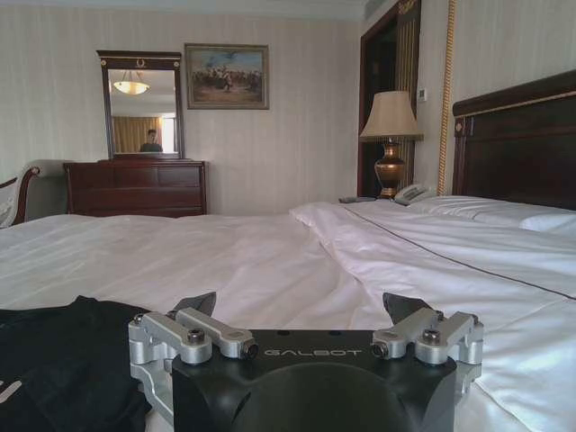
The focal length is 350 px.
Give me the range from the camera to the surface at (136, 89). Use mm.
3319 mm or so.

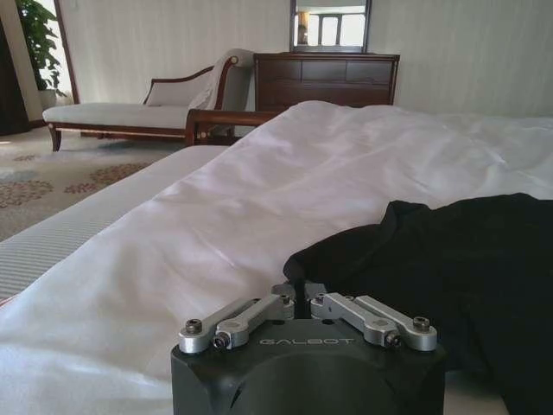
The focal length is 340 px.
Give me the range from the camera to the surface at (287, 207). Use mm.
359 mm or so.

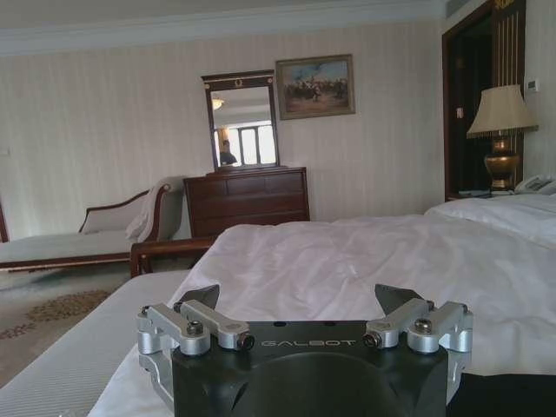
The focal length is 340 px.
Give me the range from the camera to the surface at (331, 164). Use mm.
3725 mm or so.

